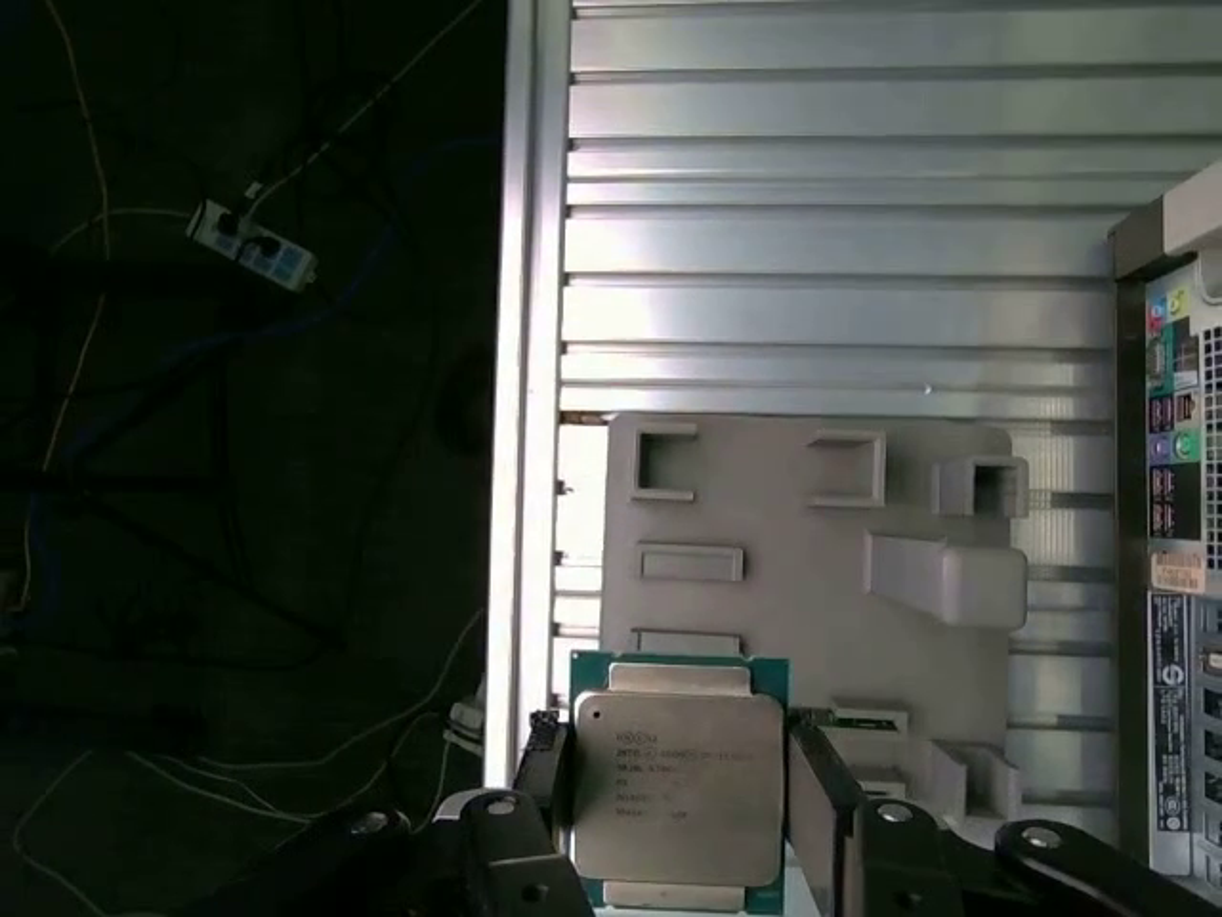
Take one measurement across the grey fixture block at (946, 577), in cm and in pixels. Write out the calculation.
True span ≈ 2.8 cm
Edge pixels: (942, 621), (949, 545)
Span in pixels = √((949 − 942)² + (621 − 545)²) = 76 px
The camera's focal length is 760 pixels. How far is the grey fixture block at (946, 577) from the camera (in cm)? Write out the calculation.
Depth = focal length × true span ÷ span in pixels = 760 × 2.8 ÷ 76 = 28.0 cm
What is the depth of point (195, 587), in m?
1.30
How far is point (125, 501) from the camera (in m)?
1.33
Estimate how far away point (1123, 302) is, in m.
0.39
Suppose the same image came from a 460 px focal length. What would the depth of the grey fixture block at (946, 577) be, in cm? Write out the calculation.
Depth = focal length × true span ÷ span in pixels = 460 × 2.8 ÷ 76 = 16.9 cm
